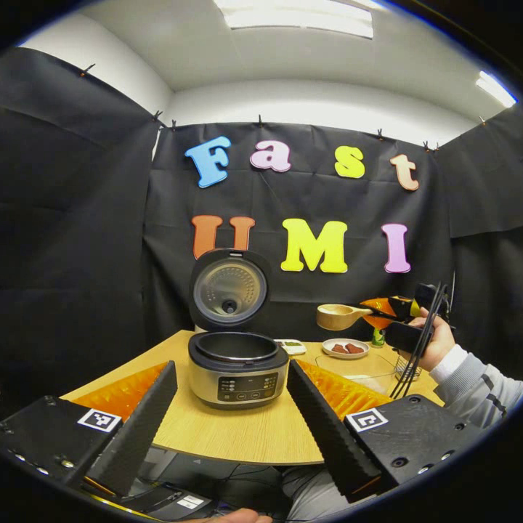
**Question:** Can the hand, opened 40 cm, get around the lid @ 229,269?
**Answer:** yes

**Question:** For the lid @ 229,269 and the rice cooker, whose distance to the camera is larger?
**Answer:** lid

